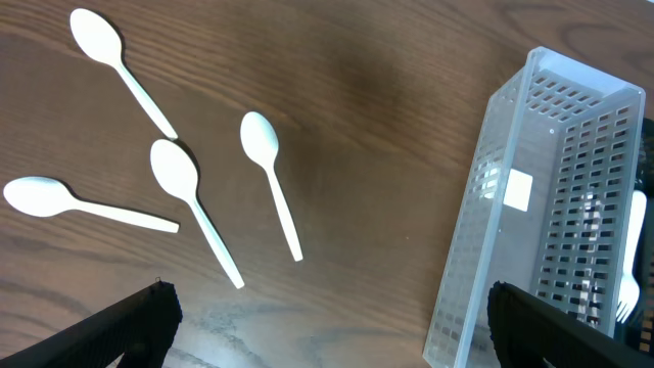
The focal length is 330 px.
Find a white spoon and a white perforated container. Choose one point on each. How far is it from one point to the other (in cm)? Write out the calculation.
White spoon: pixel (260, 142), depth ≈ 35.8 cm
White perforated container: pixel (539, 238), depth ≈ 38.4 cm
Difference across the image ≈ 33.7 cm
Depth difference = 38.4 − 35.8 = 2.6 cm
Distance = √(difference across the image² + depth difference²) = √(33.7² + 2.6²) = 33.8 cm
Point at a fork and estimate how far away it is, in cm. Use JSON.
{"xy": [629, 290], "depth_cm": 37.1}
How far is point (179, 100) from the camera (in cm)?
35.8
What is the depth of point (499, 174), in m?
0.30
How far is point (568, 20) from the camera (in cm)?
45.2
